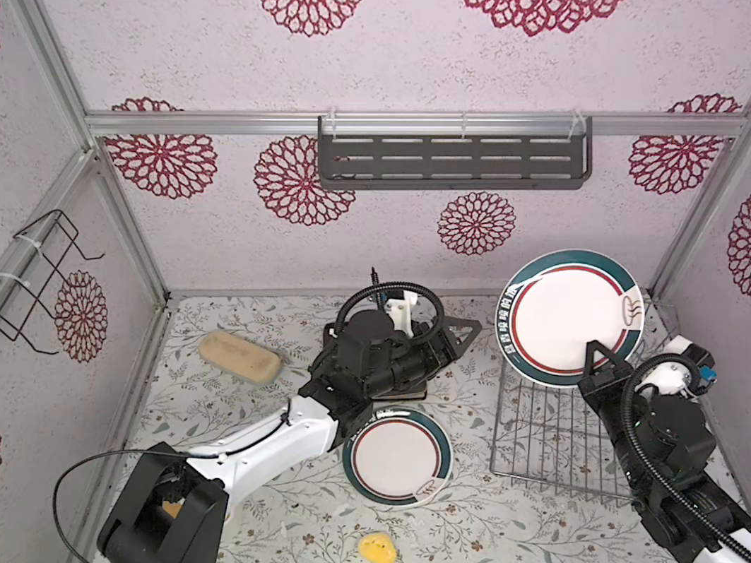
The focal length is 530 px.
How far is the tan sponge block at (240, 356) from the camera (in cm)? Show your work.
Real size ≈ 18.8 cm
Opposite edges: (198, 342), (283, 370)
Size in the image = √((283 − 198)² + (370 − 342)²) = 89 px
Distance from the camera = focal length × real size ÷ size in the image = 530 × 18.8 ÷ 89 = 112.0 cm
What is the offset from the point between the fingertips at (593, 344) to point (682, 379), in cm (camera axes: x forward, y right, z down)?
-9.9, 6.7, 4.2
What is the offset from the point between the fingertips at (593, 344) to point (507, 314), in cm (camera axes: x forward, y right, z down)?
5.2, -10.8, -4.4
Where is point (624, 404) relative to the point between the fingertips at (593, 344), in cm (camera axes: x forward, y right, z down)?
-17.4, -3.6, 6.3
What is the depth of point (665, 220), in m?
1.131
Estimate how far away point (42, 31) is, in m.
0.805
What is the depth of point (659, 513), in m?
0.553
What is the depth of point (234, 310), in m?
1.203
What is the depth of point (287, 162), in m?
1.017
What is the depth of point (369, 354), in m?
0.634
